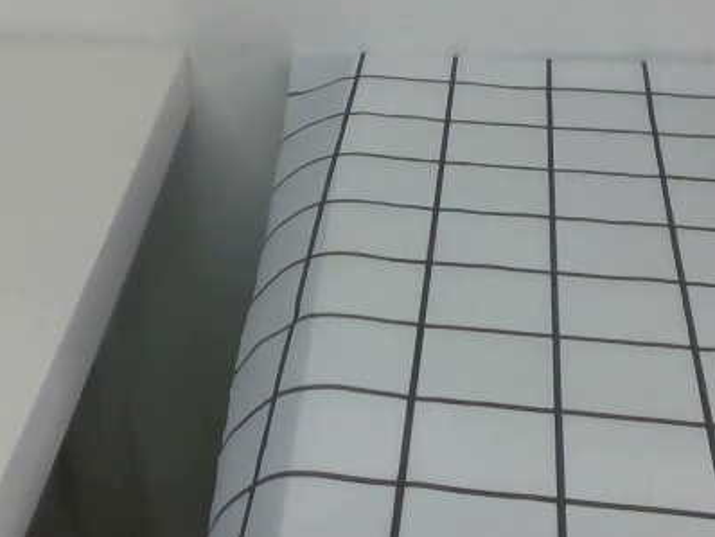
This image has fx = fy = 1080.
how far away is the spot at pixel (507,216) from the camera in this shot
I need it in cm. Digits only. 47.0
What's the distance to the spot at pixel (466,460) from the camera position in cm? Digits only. 35.3
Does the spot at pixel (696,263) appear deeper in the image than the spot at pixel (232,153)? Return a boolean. false
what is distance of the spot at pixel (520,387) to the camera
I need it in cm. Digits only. 38.2
